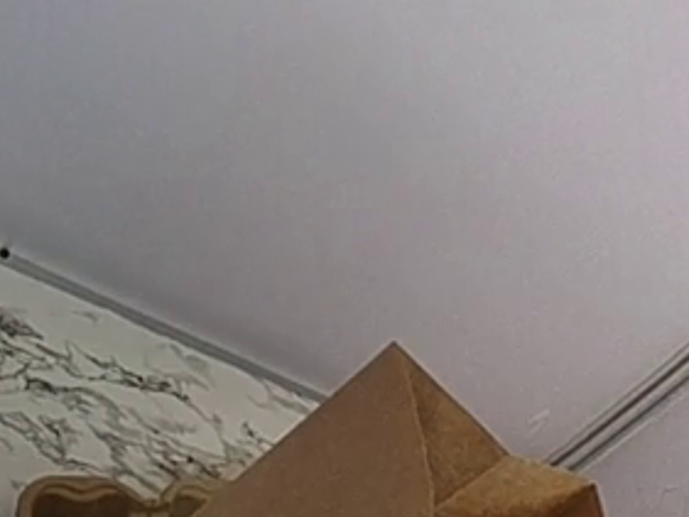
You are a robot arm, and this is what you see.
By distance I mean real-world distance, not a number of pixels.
Between the spot at pixel (207, 410) and the spot at pixel (87, 292), the distance is 6.0 in.
The estimated depth of the spot at pixel (170, 91) from the camera is 24.6 in.
The distance from the camera to the spot at pixel (87, 292) comes out to 28.3 in.
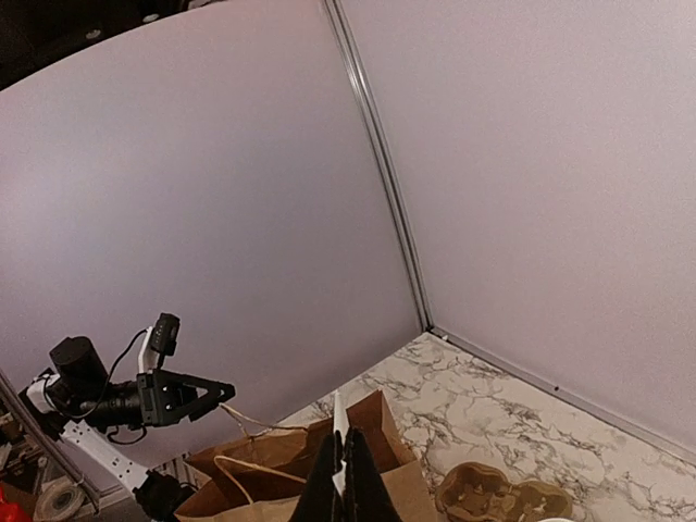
Between the spot at pixel (251, 440) and the spot at pixel (54, 181), the distance is 24.0 in.
The estimated depth of the spot at pixel (434, 349) from the camera is 36.1 in.
The distance from the camera to the spot at pixel (35, 423) comes out to 22.9 in.
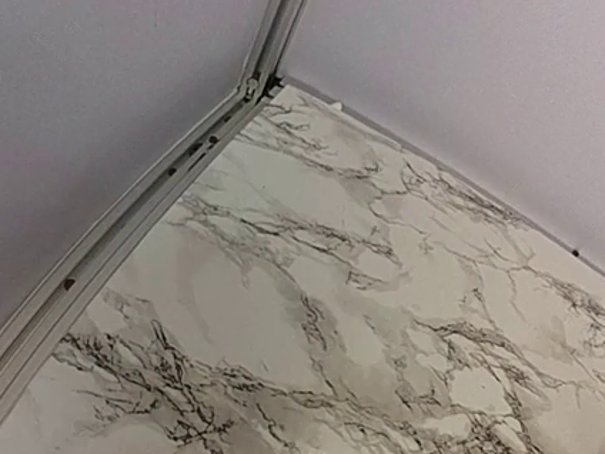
Between the spot at pixel (10, 142) and the spot at pixel (528, 250), the distance is 18.3 in.
The estimated depth of the spot at pixel (66, 289) from the camera is 12.7 in.
The distance from the camera to the spot at pixel (584, 109) comes out to 17.1 in.
